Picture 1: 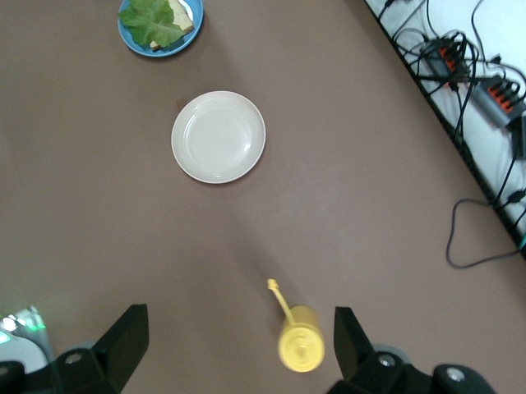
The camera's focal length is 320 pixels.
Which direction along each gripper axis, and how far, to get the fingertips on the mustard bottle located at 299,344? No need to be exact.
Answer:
6 centimeters right, 18 centimeters down, 26 centimeters forward.
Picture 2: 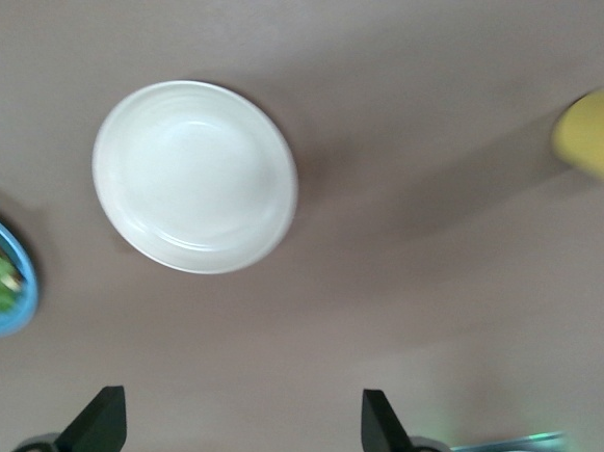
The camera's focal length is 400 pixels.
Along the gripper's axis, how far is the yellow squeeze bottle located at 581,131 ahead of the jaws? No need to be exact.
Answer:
About 19 centimeters.
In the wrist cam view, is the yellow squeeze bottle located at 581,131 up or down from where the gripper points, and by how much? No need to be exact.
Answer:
14 centimeters up.
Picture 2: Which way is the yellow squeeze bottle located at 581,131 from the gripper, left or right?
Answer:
Right.
